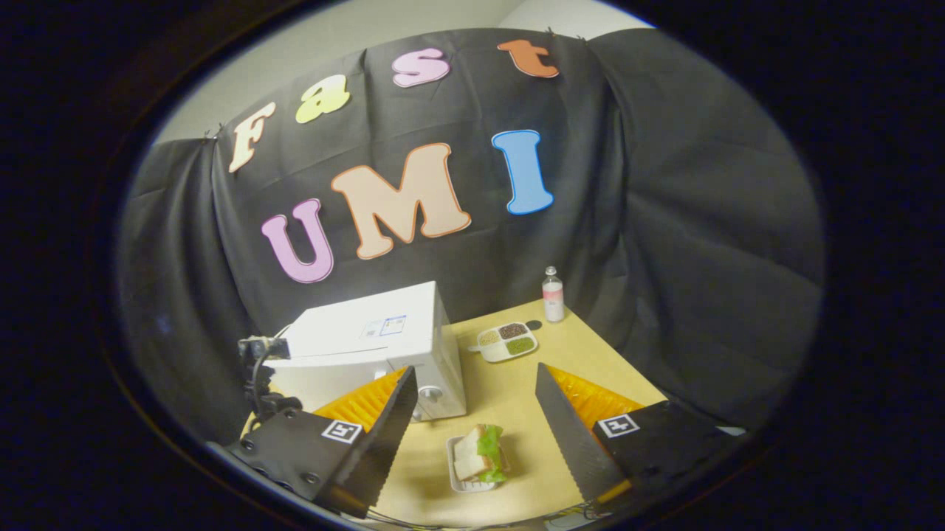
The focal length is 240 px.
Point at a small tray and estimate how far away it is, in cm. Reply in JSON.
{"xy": [497, 352], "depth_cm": 58.1}
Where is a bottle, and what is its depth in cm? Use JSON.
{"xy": [552, 288], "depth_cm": 60.4}
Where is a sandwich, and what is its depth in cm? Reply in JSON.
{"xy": [480, 450], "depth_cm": 23.5}
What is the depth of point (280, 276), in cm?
62.5
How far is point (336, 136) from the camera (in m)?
0.503
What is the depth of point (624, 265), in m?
0.758
